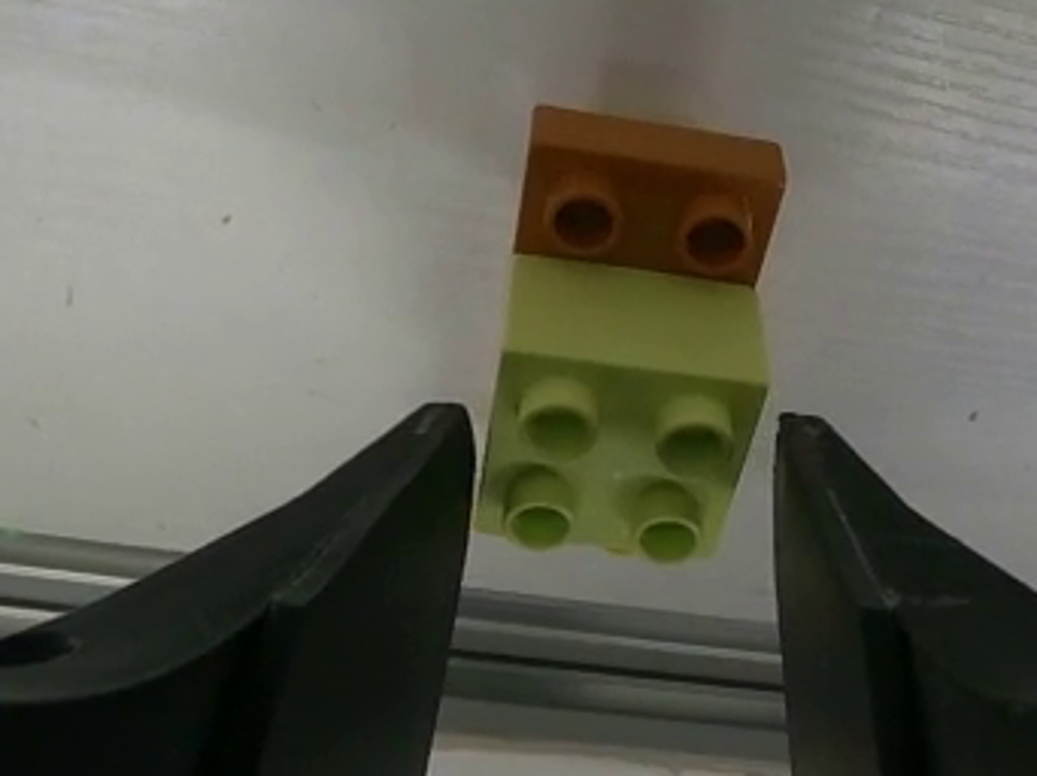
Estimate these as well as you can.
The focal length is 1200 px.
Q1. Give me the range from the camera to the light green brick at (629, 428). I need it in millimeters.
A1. 140 mm

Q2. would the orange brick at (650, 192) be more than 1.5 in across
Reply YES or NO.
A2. NO

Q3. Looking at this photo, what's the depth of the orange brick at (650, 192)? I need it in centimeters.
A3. 14.3 cm

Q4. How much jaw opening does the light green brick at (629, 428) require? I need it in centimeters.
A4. 3.1 cm

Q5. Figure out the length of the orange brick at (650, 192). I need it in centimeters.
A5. 3.1 cm

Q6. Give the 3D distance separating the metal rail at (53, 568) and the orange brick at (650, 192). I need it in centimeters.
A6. 15.6 cm

